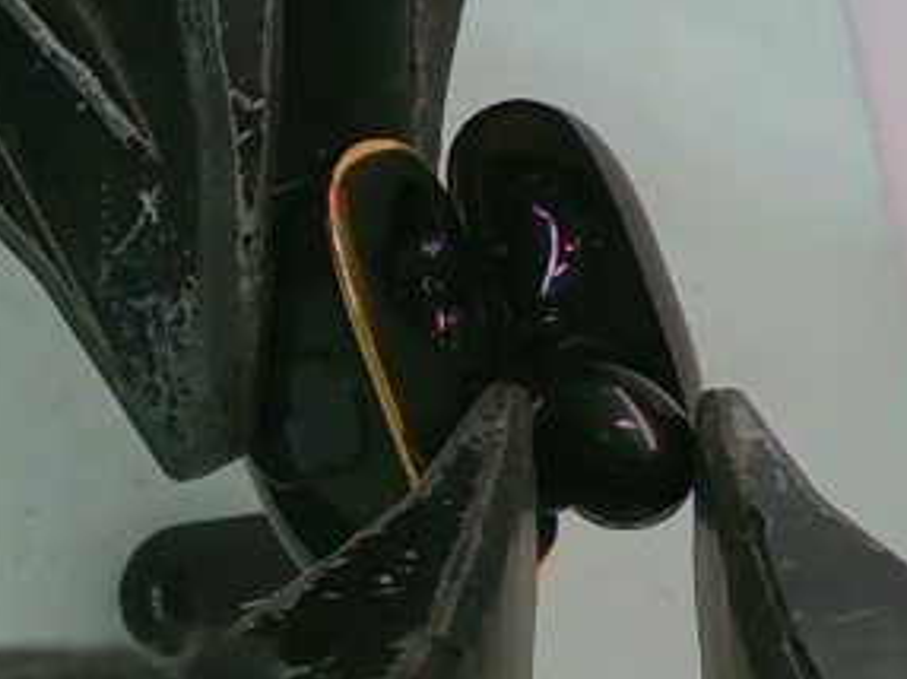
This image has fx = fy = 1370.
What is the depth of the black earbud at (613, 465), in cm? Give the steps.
Physical span ≈ 1.7 cm
Endpoints: (613, 366), (613, 528)
Apparent span = 528 - 366 = 162 px
Distance = focal length * physical span / apparent span = 1370 * 1.7 / 162 = 14.4 cm
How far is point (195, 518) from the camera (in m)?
0.417
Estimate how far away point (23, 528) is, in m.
0.377
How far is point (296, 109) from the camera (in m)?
0.159
